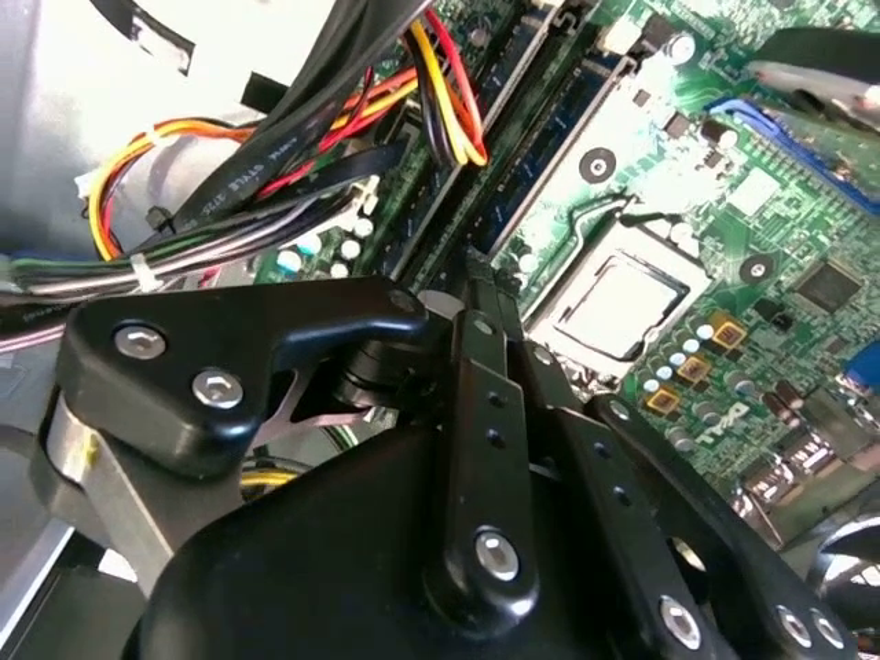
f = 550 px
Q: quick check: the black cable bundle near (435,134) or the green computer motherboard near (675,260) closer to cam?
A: the black cable bundle
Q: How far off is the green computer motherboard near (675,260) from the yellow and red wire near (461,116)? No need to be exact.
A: 0.11 m
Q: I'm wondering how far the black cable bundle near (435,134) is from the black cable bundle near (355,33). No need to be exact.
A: 0.02 m
